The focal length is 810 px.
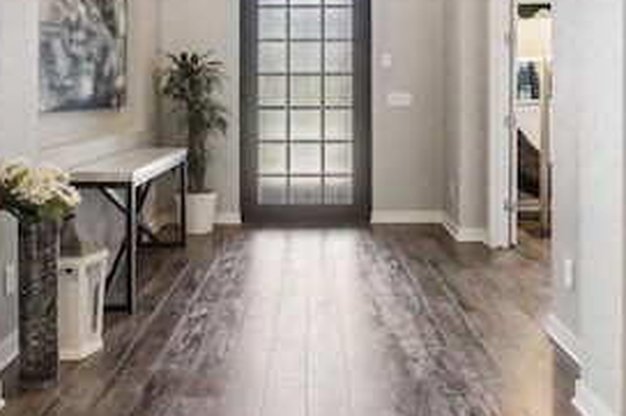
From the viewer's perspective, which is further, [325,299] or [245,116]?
[245,116]

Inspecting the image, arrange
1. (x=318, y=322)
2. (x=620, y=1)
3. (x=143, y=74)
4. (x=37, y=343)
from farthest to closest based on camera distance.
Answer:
(x=143, y=74)
(x=318, y=322)
(x=37, y=343)
(x=620, y=1)

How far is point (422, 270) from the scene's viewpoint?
5.03m

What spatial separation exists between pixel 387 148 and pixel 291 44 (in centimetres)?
118

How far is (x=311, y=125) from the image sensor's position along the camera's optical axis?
22.1 ft

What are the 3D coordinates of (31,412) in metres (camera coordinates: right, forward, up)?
(-0.96, 2.84, -0.69)

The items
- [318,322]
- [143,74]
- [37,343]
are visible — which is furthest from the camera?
[143,74]

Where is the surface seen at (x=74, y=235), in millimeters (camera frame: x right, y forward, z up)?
(-1009, 3434, -109)

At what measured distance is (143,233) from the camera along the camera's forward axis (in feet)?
19.0

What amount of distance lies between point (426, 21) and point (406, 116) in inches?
31.4

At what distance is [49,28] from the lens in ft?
12.9

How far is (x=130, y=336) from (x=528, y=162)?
13.4 feet

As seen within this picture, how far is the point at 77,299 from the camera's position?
337cm

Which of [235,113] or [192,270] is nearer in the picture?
[192,270]

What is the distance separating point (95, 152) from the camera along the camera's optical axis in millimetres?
4724

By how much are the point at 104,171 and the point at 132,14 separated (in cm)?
210

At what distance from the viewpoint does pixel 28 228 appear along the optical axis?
2.95 m

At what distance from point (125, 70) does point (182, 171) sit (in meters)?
0.93

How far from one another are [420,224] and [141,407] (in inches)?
162

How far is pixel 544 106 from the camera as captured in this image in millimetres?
6551

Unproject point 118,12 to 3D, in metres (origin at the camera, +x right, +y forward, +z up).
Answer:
(-1.31, 5.26, 1.31)

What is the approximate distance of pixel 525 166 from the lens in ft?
22.1

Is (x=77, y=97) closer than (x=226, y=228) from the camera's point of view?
Yes
